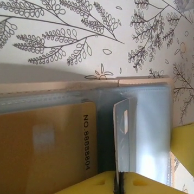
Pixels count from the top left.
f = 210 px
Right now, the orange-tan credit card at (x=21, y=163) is 1.6 inches from the gripper tips.
